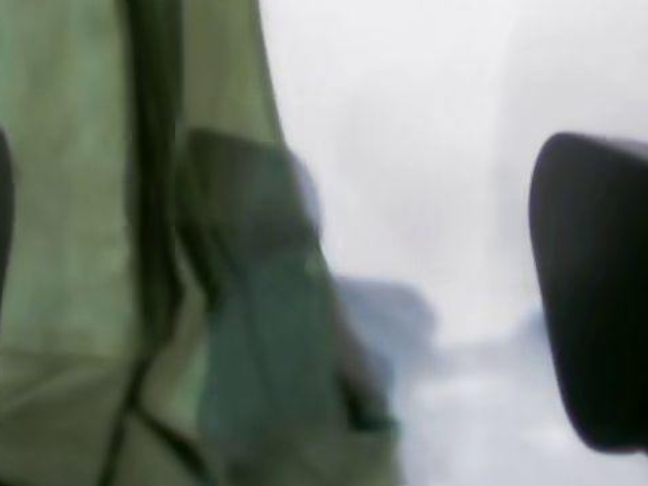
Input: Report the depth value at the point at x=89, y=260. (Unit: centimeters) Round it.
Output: roughly 17 centimeters
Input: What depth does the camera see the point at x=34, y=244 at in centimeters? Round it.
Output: roughly 18 centimeters
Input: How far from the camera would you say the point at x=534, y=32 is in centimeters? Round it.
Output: roughly 13 centimeters
